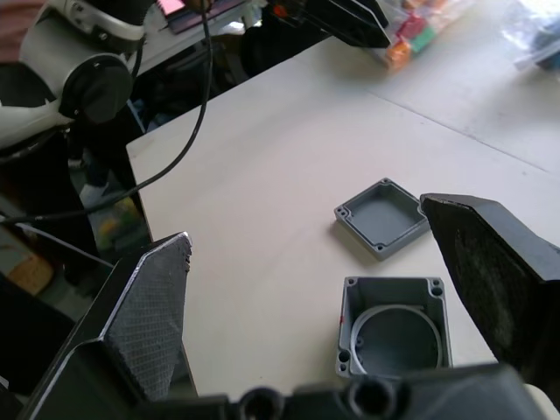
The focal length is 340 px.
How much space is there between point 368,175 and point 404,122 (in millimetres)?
109

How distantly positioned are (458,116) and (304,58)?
1.165 ft

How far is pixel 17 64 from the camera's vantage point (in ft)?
0.880

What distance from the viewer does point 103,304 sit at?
6.7cm

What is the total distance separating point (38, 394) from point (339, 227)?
0.325m

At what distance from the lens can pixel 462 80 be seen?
47.5 centimetres

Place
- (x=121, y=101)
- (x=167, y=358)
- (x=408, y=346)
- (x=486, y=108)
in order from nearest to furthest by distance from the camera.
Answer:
(x=167, y=358)
(x=408, y=346)
(x=121, y=101)
(x=486, y=108)

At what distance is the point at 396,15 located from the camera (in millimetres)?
475

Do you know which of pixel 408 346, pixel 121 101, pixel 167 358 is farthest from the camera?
pixel 121 101

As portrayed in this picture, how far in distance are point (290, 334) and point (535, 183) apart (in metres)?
0.278

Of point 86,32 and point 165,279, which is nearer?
point 165,279

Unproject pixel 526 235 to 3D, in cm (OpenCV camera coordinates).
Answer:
(4.9, 0.5, 6.7)

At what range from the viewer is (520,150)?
36.6cm

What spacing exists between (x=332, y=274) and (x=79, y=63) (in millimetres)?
282

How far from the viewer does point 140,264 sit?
0.075 meters

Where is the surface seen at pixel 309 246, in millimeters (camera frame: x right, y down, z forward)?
(30, 40, 357)

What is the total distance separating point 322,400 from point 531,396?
1.06 inches

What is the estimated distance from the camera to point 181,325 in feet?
0.284

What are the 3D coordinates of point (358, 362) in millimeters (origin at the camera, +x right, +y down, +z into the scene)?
(51, 101, 224)

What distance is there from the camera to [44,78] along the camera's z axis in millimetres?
274

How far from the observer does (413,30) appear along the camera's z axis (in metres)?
0.496

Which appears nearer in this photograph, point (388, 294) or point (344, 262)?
point (388, 294)

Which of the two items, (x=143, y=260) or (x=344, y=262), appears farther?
(x=344, y=262)
